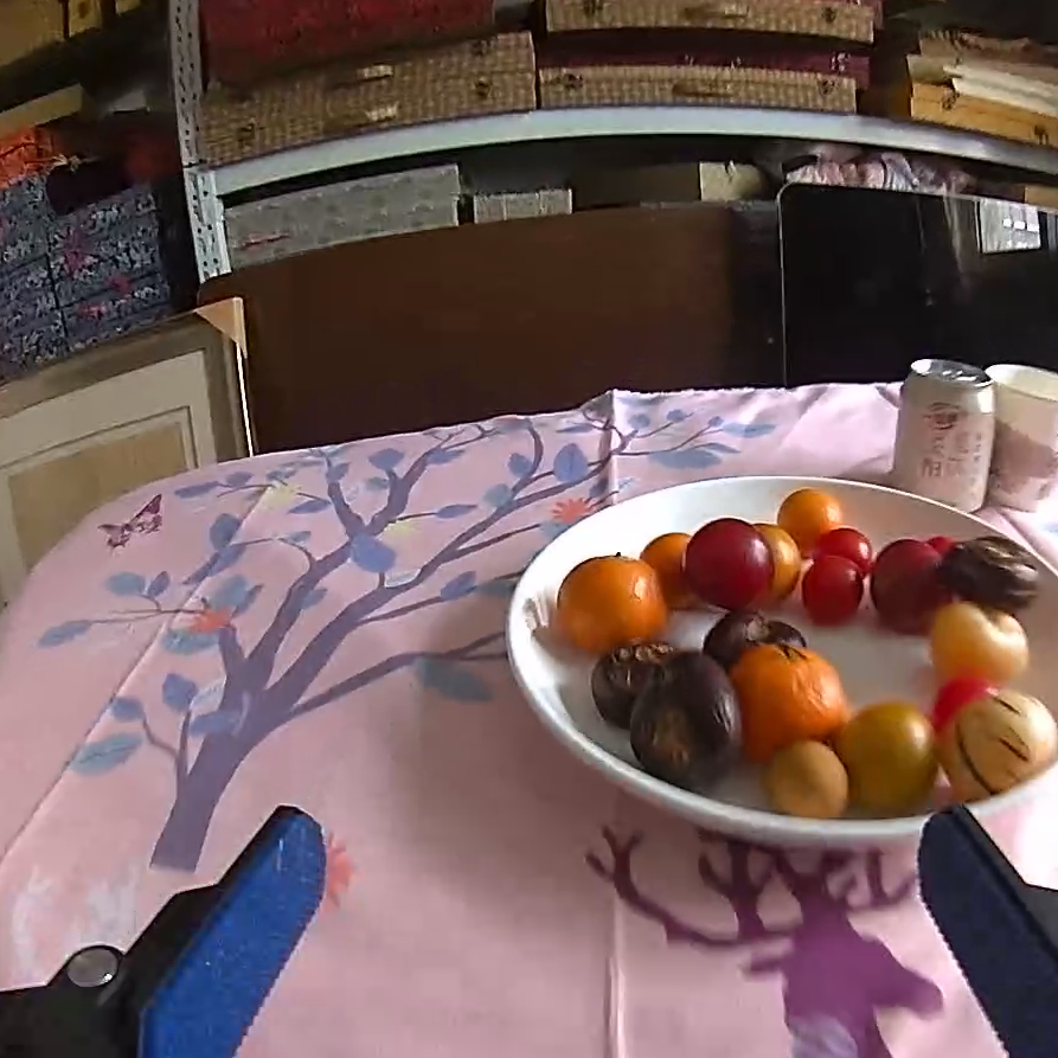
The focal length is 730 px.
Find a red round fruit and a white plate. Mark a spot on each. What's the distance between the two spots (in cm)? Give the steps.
Red round fruit: at (725, 562), depth ≈ 30.3 cm
White plate: at (877, 662), depth ≈ 30.7 cm
Difference across the image ≈ 8.1 cm
Depth difference = 30.7 − 30.3 = 0.4 cm
Straight-line distance = √(difference across the image² + depth difference²) = √(8.1² + 0.4²) = 8.1 cm
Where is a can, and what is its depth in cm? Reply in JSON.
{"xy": [942, 443], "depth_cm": 40.4}
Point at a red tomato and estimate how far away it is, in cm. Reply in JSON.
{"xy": [851, 545], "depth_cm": 34.3}
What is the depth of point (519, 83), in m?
0.886
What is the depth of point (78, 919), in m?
0.199
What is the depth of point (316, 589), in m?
0.383
